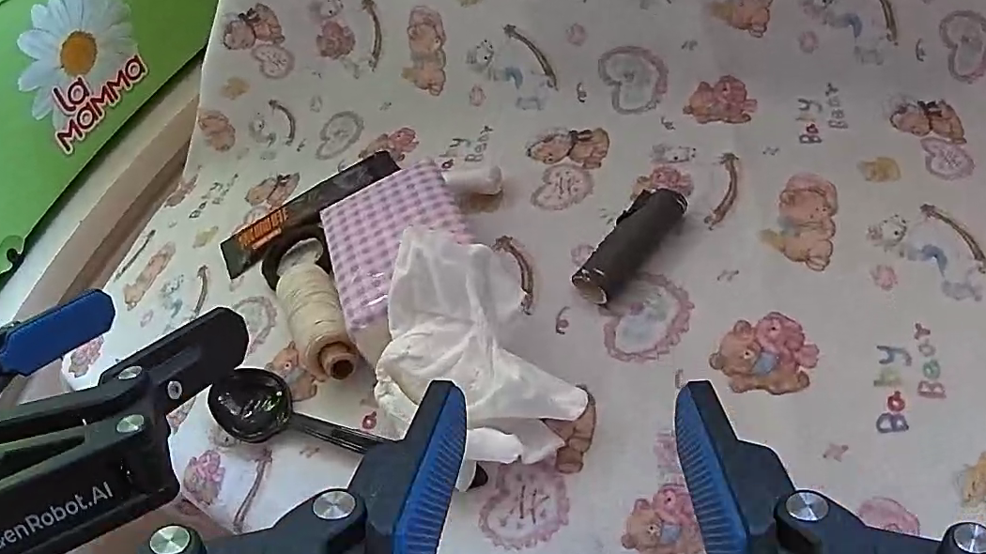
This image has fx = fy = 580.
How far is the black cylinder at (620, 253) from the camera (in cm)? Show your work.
Actual size ≈ 5.0 cm
Opposite edges: (584, 295), (676, 191)
Size in the image = √((676 - 584)² + (295 - 191)²) = 139 px
Depth = focal length × actual size / size in the image = 580 × 5.0 / 139 = 20.9 cm
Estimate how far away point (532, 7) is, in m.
0.25
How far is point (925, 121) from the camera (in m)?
0.22
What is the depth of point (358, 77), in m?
0.30
